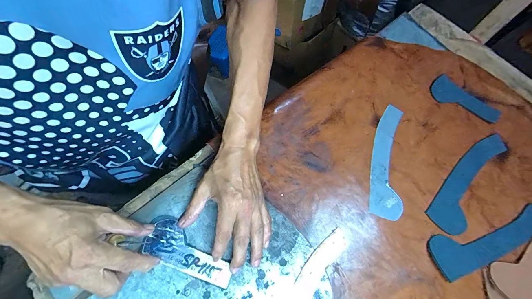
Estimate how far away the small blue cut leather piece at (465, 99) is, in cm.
44.6
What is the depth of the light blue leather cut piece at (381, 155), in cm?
40.2
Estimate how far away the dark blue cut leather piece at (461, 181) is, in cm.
39.9
